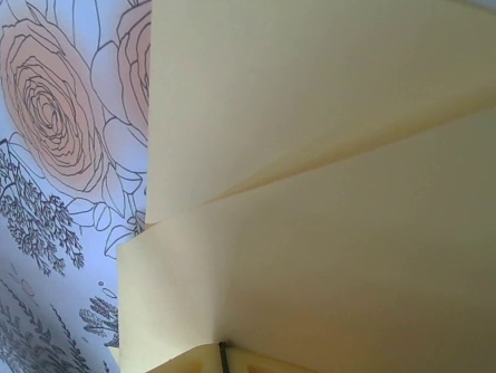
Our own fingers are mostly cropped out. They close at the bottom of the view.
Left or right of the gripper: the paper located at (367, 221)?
I'm going with right.
